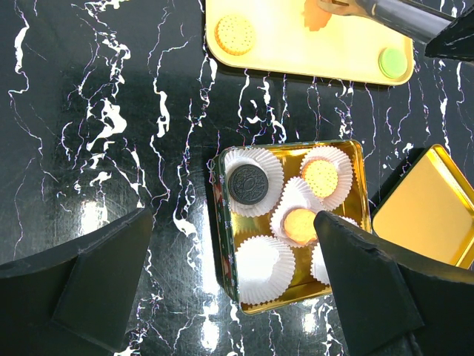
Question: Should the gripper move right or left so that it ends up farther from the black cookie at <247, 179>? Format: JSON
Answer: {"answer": "left"}

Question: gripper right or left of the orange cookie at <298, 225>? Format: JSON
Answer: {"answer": "left"}

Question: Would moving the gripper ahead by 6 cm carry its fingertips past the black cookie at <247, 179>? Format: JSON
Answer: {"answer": false}

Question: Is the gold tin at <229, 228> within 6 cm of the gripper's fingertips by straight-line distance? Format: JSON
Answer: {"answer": false}

